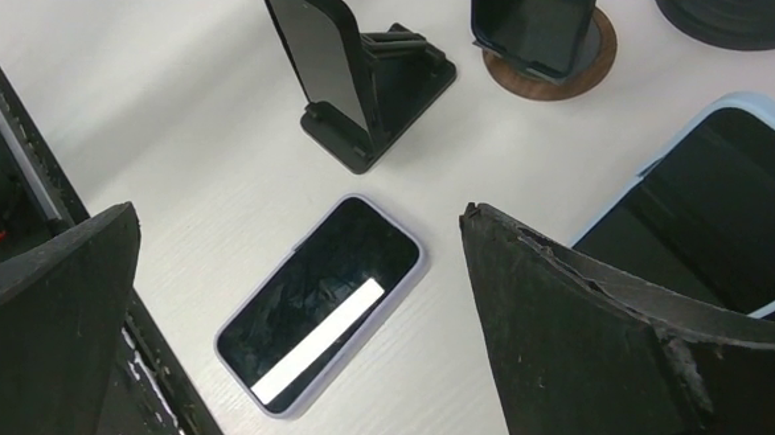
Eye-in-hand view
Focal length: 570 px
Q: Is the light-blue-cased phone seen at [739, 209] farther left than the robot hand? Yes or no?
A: no
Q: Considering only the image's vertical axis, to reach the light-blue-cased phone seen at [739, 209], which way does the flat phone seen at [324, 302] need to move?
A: up
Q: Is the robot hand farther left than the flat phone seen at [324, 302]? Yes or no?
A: yes
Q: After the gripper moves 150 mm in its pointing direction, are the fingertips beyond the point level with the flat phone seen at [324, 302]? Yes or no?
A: yes
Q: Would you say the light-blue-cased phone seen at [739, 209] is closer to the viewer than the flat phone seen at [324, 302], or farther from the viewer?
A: closer
